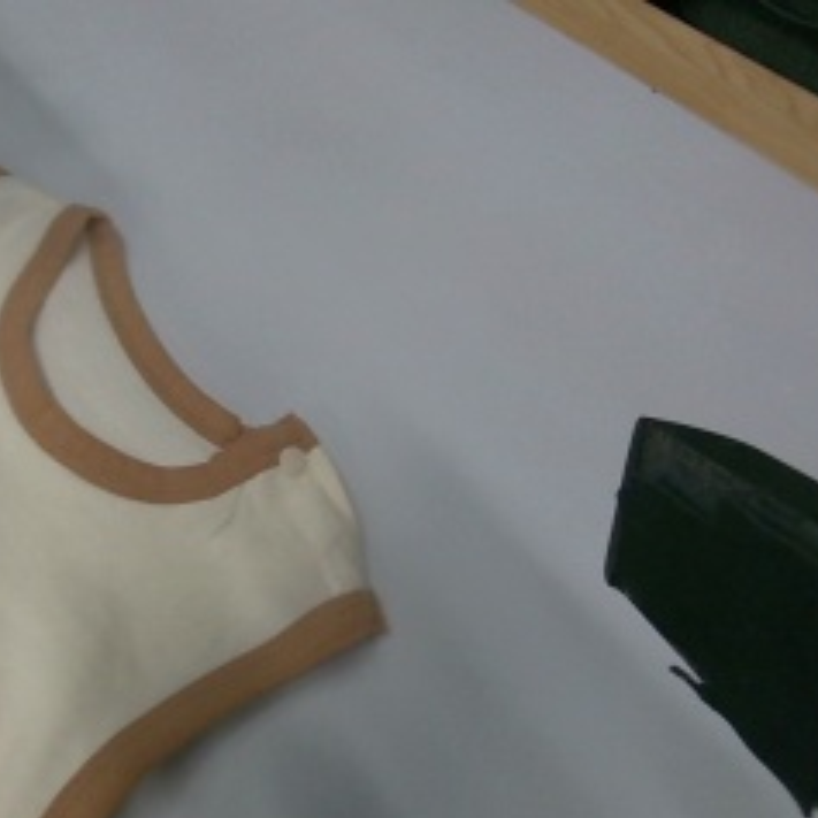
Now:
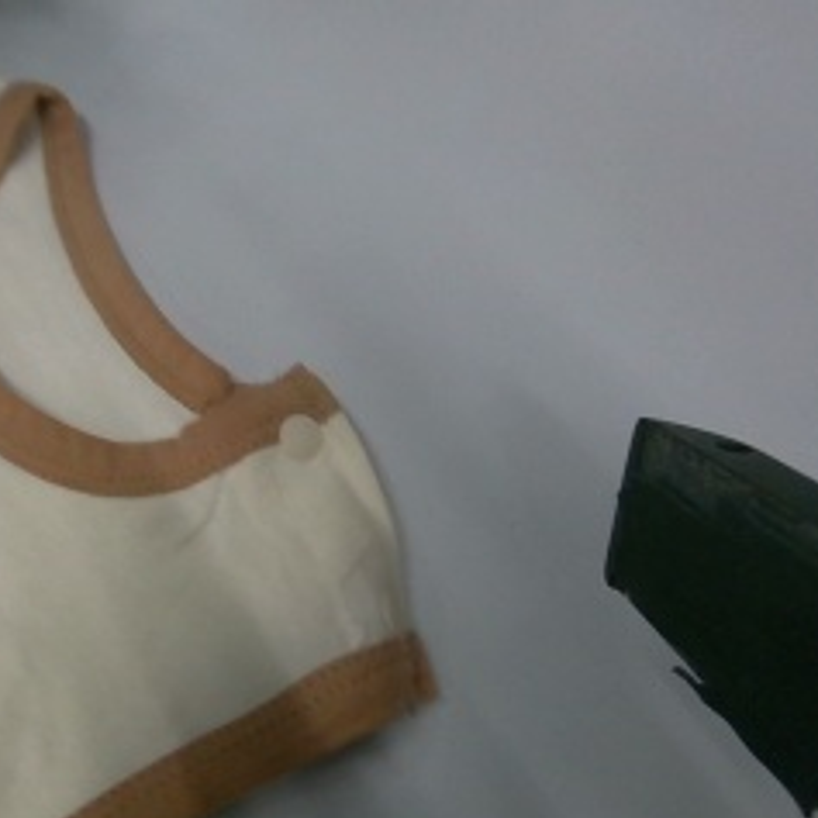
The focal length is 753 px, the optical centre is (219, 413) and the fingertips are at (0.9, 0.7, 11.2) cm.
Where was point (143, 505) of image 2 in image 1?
[184, 509]
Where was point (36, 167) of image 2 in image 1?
[85, 267]
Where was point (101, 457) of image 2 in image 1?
[152, 476]
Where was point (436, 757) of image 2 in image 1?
[385, 673]
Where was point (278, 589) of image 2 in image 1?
[280, 563]
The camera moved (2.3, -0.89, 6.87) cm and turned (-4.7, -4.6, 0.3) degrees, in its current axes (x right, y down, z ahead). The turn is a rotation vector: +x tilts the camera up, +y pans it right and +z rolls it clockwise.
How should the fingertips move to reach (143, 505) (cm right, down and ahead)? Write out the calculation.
Same point in image 1: (184, 509)
Lens distortion: small
With the camera's turn undone = (184, 509) rotated by (4.7, 4.6, -0.3) degrees = (245, 447)
Disparity in x = 245 - 143 = 102 px
Pixels from centre = 245 - 219 = 26 px
Depth = (focal length * move right - pixels from centre * move ahead) / disparity = (753 * 2.3 - 26 * 6.87) / 102 = (1731.9 - 178.62) / 102 = 1553.28 / 102 = 15.2 cm
Right of the camera = (x - centre x) * depth / focal length = (143 - 219) * 15.2 / 753 = -1.5 cm
Down from the camera = (y - centre y) * depth / focal length = (505 - 413) * 15.2 / 753 = 1.9 cm
Offset = (right, down, depth) - fingertips = (-1.5, 1.9, 15.2) - (0.9, 0.7, 11.2) = (-2.4, 1.2, 4.0) cm
Between the fingers? no
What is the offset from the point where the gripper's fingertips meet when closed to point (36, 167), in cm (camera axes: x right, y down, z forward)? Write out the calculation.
Same point in image 1: (85, 267)
Lens distortion: small
With the camera's turn undone = (85, 267) rotated by (4.7, 4.6, -0.3) degrees = (144, 204)
Disparity in x = 144 - 36 = 108 px
Pixels from centre = 144 - 219 = -75 px
Depth = (focal length * move right - pixels from centre * move ahead) / disparity = (753 * 2.3 - (-75) * 6.87) / 108 = (1731.9 - (-515.25)) / 108 = 2247.15 / 108 = 20.8 cm
Right of the camera = (x - centre x) * depth / focal length = (36 - 219) * 20.8 / 753 = -5.1 cm
Down from the camera = (y - centre y) * depth / focal length = (167 - 413) * 20.8 / 753 = -6.8 cm
Offset = (right, down, depth) - fingertips = (-5.1, -6.8, 20.8) - (0.9, 0.7, 11.2) = (-6.0, -7.5, 9.6) cm
Between the fingers? no
